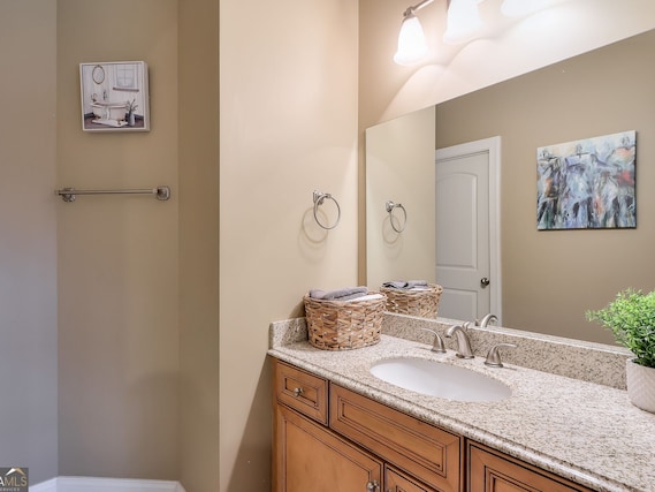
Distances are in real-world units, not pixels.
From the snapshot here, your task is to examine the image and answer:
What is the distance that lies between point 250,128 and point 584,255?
1256 mm

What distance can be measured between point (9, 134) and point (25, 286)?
0.73m

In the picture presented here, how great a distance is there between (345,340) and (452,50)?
1221 mm

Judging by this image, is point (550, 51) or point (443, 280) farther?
point (443, 280)

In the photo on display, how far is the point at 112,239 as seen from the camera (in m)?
1.90

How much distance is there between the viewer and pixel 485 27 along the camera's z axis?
140 cm

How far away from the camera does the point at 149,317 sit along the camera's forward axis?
190 centimetres

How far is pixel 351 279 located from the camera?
187 cm

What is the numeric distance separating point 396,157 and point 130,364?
1.65m

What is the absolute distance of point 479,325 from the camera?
4.70ft

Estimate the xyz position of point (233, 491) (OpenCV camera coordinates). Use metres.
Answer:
(-0.37, 0.96, 1.49)

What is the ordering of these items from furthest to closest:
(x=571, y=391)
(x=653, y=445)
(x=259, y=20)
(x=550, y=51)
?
(x=259, y=20) > (x=550, y=51) > (x=571, y=391) > (x=653, y=445)

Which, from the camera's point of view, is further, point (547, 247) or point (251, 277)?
point (251, 277)

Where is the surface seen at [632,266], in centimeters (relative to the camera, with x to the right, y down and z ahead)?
(87, 6, 110)

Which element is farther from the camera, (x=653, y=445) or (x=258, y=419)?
(x=258, y=419)

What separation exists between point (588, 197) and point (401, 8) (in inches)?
45.1

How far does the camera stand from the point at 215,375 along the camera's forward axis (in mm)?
1480

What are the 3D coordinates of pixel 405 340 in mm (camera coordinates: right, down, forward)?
(337, 408, 1650)

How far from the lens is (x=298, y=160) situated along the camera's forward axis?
166 cm

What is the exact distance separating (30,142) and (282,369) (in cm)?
165

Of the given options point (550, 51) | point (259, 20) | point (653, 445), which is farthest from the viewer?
point (259, 20)

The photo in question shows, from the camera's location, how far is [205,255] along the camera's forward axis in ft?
5.13

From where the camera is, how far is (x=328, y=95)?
1.79 metres
